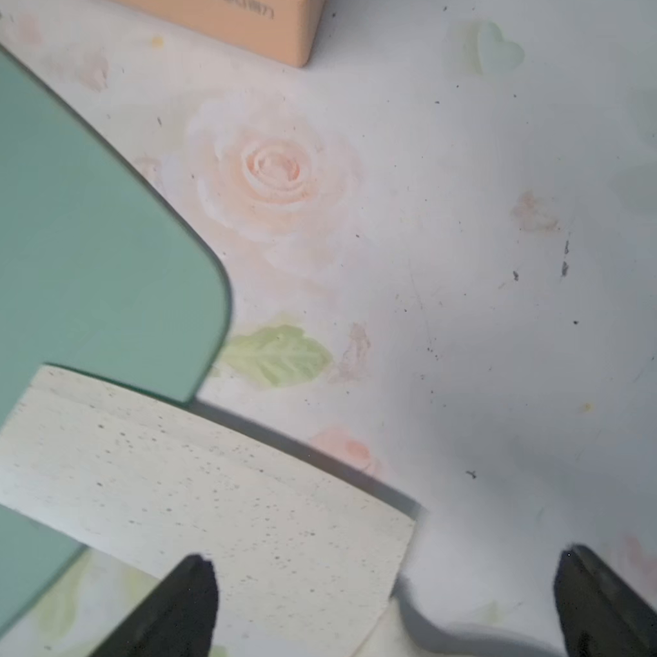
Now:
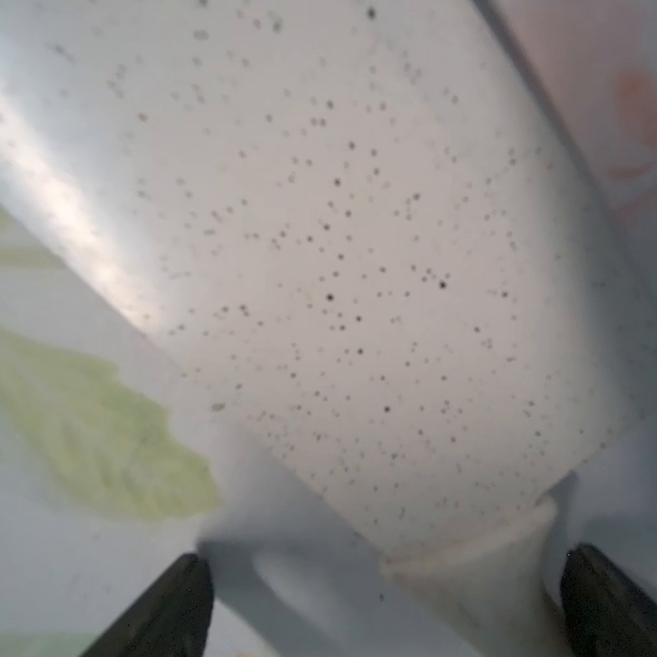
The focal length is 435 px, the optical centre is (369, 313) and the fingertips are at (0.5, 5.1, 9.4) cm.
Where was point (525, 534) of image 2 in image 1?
[389, 619]
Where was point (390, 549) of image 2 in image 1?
out of view
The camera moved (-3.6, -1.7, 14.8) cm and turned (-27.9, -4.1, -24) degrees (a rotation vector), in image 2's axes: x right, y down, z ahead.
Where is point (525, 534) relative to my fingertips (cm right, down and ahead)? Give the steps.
Match in image 1: (389, 619)
Lens distortion: small, but non-square pixels can throw off triangulation
Depth ≈ 9.6 cm
Right of the camera ≈ 3.5 cm
Down from the camera ≈ 4.6 cm
Offset = (right, down, depth) - fingertips = (3.5, 4.6, 9.6) - (0.5, 5.1, 9.4) = (3.0, -0.5, 0.2) cm
Would the fingertips close on that exact spot? maybe
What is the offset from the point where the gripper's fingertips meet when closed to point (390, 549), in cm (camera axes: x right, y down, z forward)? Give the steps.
Match in image 1: out of view, so can't triangulate
Depth ≈ 9.9 cm
Right of the camera ≈ 0.5 cm
Down from the camera ≈ 5.0 cm
Offset = (right, down, depth) - fingertips = (0.5, 5.0, 9.9) - (0.5, 5.1, 9.4) = (0.0, -0.1, 0.5) cm
Would the fingertips close on that exact spot? yes
